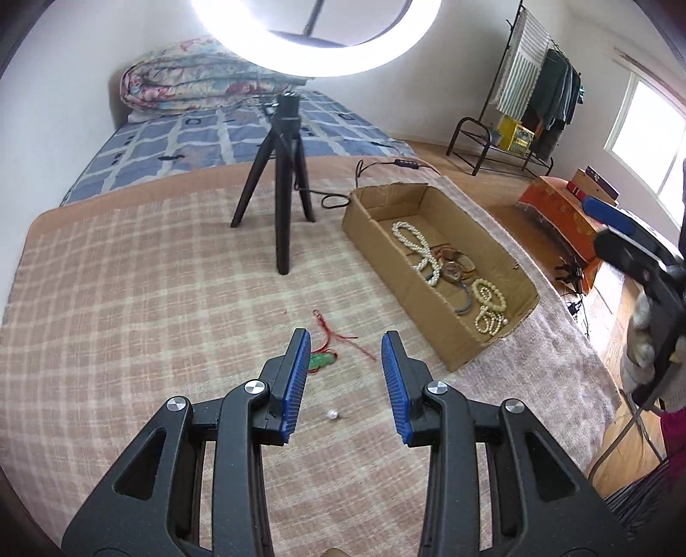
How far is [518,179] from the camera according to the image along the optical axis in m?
2.049

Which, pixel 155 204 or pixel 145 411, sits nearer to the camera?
pixel 145 411

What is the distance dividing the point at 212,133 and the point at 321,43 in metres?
0.577

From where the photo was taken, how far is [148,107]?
62.8 centimetres

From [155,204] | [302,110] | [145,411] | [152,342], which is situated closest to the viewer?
[145,411]

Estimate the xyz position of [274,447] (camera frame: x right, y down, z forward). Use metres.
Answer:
(-0.058, 0.146, 0.176)

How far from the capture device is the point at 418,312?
27.7cm

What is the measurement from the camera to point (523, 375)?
0.266 meters

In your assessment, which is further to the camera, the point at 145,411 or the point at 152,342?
the point at 152,342

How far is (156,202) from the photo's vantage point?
13.54 inches

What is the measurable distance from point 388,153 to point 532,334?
0.601 metres

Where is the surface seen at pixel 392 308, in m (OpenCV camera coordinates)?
(0.056, 0.043, 0.302)

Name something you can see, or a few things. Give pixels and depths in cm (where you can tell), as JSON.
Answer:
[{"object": "shallow brown cardboard box", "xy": [434, 275]}, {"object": "pink checked blanket", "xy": [149, 291], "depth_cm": 24.4}]

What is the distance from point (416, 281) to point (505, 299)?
0.181m

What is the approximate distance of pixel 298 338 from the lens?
112mm

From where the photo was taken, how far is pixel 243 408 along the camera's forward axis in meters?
0.069

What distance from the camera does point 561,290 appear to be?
976 mm

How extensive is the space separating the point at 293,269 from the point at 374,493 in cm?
25.9
